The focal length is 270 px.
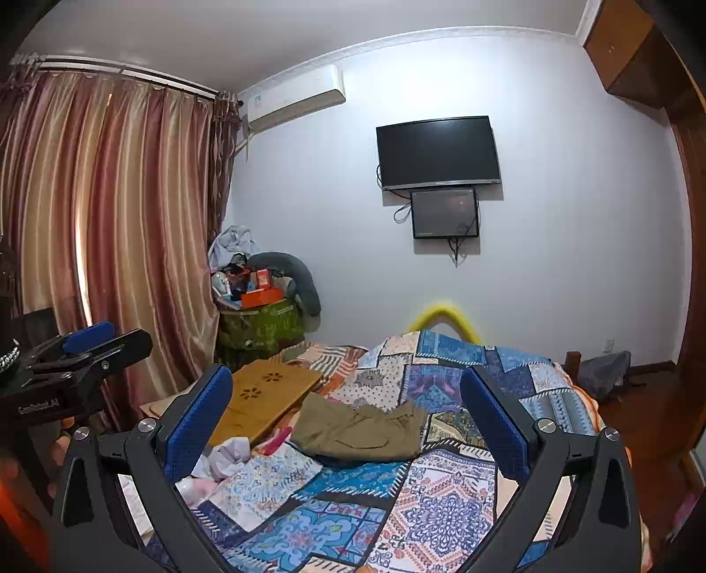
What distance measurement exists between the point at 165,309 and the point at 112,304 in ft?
1.260

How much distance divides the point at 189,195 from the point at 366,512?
82.57 inches

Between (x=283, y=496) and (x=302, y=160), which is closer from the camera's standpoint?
(x=283, y=496)

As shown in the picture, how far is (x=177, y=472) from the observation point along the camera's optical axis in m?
0.066

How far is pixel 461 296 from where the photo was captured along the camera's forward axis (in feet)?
5.152

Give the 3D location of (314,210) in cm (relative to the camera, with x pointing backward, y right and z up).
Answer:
(-186.7, -21.7, 57.7)

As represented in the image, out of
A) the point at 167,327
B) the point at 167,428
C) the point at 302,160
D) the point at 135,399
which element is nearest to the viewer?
the point at 167,428

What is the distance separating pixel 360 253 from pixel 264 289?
664 mm

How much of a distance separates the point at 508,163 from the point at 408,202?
2.302 ft

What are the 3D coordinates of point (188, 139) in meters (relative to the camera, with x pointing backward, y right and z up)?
(-1.624, -1.230, 1.201)

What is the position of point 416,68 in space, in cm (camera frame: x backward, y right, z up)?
(-134.3, 48.7, 153.2)

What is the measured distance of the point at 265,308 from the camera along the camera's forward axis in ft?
5.416

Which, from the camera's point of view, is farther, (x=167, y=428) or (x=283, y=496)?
(x=283, y=496)

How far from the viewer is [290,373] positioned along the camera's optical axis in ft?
3.289

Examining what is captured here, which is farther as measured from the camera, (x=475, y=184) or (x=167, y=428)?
(x=475, y=184)

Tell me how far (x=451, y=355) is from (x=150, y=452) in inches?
36.55

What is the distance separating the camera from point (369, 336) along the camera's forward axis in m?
1.869

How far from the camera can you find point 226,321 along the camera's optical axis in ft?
5.758

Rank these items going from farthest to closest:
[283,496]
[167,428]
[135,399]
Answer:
[135,399]
[283,496]
[167,428]

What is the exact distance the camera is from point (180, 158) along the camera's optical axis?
5.150 feet

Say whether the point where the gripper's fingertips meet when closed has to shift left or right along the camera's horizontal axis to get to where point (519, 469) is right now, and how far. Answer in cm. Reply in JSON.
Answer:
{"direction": "right", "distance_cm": 5.6}

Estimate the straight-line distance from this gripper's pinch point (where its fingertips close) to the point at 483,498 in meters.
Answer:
0.421

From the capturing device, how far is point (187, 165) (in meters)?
1.650

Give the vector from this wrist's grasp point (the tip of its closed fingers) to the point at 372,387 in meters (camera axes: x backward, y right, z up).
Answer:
(-0.676, 0.081, -0.256)

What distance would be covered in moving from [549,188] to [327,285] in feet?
5.346

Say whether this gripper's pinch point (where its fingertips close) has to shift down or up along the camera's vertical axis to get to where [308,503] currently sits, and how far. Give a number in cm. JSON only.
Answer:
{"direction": "down", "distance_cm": 31.0}

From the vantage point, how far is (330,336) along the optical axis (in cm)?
200.0
